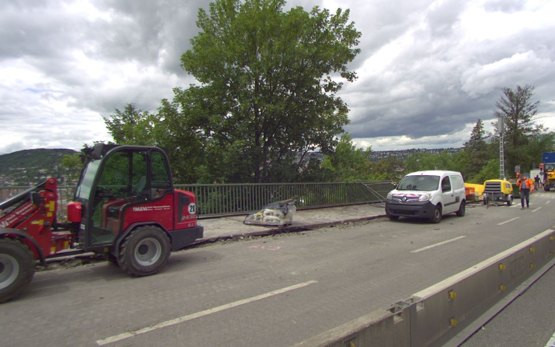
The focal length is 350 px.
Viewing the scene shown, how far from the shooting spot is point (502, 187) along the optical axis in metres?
18.3

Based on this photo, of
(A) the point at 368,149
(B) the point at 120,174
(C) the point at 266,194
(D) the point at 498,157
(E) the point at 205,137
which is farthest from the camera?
(D) the point at 498,157

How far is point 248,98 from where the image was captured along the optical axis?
12806mm

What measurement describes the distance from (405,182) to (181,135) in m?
9.49

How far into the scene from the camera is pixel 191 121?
46.1 feet

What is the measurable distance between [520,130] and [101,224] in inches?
2664

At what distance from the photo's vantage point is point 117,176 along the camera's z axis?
6.21 metres

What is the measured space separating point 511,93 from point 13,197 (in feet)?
234

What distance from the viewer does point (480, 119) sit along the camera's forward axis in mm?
64256

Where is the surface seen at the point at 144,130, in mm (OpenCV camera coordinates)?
(-6058, -1887, 16004)

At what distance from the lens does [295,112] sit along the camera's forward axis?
610 inches

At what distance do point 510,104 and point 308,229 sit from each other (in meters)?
64.8

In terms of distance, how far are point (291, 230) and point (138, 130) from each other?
8984mm

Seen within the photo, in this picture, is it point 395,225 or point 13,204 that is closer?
point 13,204

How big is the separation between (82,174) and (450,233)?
8.84 metres

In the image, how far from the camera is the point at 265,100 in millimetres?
14573

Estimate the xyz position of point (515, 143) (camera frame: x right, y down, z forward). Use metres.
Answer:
(41.10, -5.06, 59.18)

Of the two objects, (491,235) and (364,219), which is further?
(364,219)

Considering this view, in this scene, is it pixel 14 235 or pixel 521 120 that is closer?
pixel 14 235

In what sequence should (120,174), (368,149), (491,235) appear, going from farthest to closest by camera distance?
(368,149)
(491,235)
(120,174)

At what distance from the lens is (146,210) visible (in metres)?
5.65

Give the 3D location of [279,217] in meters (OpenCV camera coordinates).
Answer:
(0.07, 1.17, 9.71)

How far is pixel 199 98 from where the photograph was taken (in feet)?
44.5
